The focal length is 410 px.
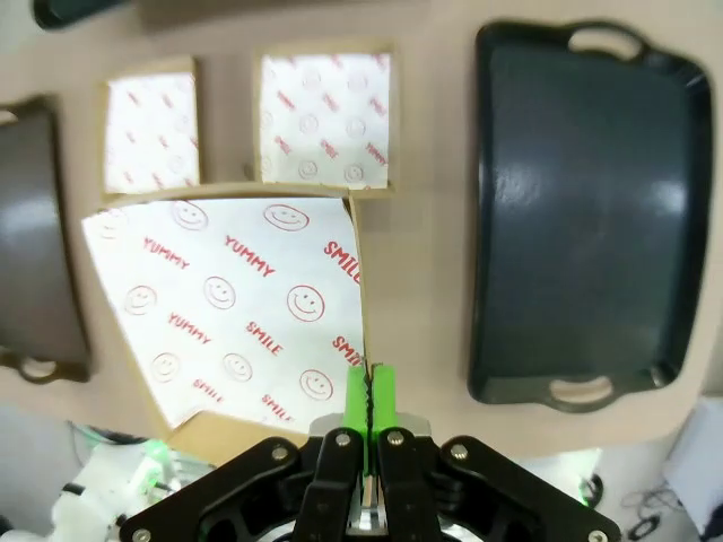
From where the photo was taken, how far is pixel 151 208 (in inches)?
5.65

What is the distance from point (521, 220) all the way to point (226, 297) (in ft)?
1.031

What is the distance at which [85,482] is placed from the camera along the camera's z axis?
56.2 centimetres

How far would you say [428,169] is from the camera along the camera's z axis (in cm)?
37.9

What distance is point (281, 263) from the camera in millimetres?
147

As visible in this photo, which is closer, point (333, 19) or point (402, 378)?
point (333, 19)

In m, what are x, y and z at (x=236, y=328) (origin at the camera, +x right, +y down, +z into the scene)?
(-0.052, 0.019, 0.162)

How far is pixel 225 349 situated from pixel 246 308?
0.080ft

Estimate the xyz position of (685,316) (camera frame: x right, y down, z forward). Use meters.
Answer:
(0.386, 0.043, 0.382)

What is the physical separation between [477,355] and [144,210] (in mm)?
361

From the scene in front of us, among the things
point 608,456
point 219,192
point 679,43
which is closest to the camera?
point 219,192

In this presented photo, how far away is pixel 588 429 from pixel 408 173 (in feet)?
1.302

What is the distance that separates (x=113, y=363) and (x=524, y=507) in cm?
55.0

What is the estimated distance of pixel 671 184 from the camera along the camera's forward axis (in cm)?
35.4

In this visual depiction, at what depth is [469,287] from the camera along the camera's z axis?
0.410m

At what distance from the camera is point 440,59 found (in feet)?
1.135

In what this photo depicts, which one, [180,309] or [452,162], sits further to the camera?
[452,162]

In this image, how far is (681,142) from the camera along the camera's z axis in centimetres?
33.9

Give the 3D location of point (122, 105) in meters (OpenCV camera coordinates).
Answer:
(-0.265, -0.194, 0.370)

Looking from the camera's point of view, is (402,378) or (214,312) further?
(402,378)

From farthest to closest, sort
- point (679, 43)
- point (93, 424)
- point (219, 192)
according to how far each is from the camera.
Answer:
point (93, 424), point (679, 43), point (219, 192)

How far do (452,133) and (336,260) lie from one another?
0.910 feet

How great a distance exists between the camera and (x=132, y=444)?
67.5cm
